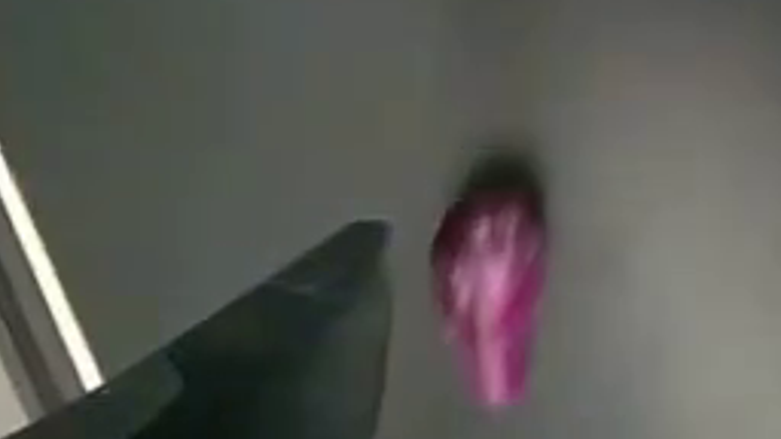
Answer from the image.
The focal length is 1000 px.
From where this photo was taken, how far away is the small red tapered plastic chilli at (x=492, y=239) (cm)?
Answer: Roughly 21.6 centimeters
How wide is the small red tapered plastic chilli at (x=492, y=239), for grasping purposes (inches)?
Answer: Roughly 0.9 inches
